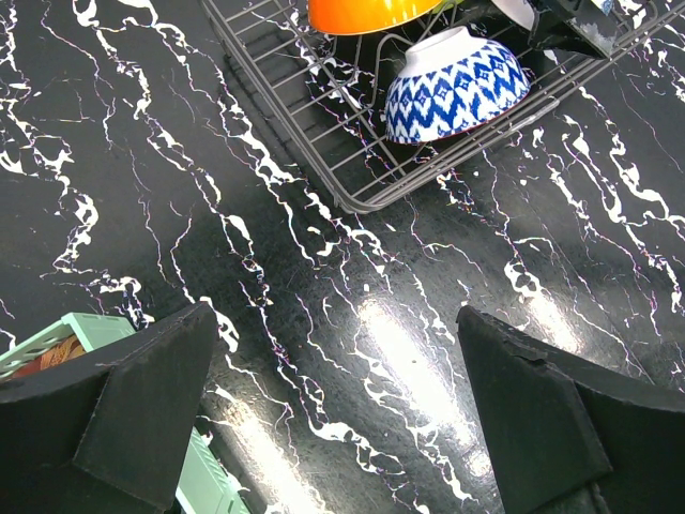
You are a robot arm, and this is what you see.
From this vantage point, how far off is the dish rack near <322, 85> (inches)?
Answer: 15.6 in
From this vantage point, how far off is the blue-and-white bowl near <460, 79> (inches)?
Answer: 11.5 in
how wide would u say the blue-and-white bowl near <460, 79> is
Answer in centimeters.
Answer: 10.2 cm
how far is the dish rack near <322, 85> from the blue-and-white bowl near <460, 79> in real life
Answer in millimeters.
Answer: 150 mm
